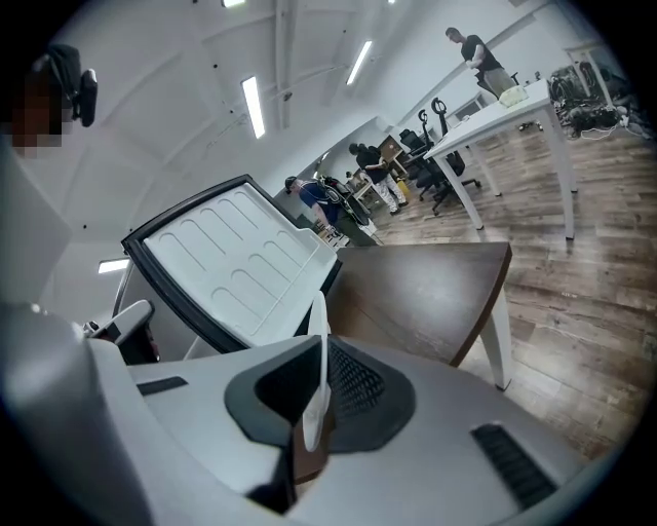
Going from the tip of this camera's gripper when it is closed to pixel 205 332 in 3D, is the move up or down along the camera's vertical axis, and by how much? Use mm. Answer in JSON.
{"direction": "down", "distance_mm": 85}

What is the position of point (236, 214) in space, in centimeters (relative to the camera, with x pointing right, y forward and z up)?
(-25.9, 38.8, 12.7)

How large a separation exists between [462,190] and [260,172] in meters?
3.852

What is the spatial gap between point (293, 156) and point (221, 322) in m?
4.167

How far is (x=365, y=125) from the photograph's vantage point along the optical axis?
391.9cm

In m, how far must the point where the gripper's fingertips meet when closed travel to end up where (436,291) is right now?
0.193

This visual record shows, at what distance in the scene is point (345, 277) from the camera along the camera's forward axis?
507mm

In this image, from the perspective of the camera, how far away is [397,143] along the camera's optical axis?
4172 mm

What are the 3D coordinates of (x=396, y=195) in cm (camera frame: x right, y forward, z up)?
(132.1, 276.1, 124.6)

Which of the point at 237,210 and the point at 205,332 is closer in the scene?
the point at 205,332

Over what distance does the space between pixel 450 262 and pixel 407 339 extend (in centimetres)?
14.1

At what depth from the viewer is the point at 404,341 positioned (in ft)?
0.610

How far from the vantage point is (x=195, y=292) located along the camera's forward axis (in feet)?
0.810

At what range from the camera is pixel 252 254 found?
0.373 metres

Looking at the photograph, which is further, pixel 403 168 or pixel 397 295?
pixel 403 168

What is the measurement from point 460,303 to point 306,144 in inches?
175.79

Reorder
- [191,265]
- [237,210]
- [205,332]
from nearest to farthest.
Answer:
[205,332], [191,265], [237,210]

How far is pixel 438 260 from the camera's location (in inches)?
9.39

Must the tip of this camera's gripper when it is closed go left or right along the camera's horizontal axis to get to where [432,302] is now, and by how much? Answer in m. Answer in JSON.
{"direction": "right", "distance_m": 0.156}

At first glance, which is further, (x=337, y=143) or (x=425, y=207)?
(x=337, y=143)

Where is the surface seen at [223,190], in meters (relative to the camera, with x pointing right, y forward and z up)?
(-0.312, 0.383, 0.203)

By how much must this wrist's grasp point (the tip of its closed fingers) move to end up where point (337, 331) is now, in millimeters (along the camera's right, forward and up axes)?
(25, 219, -107)

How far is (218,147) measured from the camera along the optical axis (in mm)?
2407

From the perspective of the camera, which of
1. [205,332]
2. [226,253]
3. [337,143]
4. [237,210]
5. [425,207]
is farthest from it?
[337,143]

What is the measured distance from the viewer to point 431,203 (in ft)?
6.425

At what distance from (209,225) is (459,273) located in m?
0.523

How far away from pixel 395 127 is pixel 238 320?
5976 millimetres
